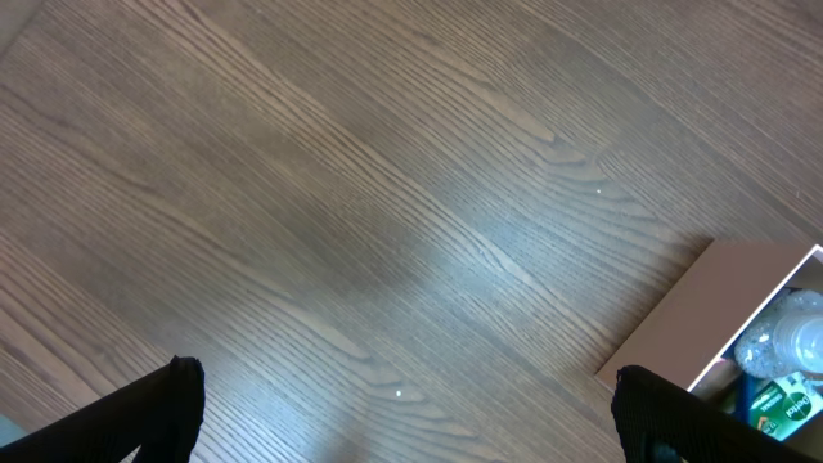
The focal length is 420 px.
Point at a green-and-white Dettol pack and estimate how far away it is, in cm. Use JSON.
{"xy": [787, 404], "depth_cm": 38.7}
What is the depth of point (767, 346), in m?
0.309
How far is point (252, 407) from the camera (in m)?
0.410
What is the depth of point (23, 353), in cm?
40.3
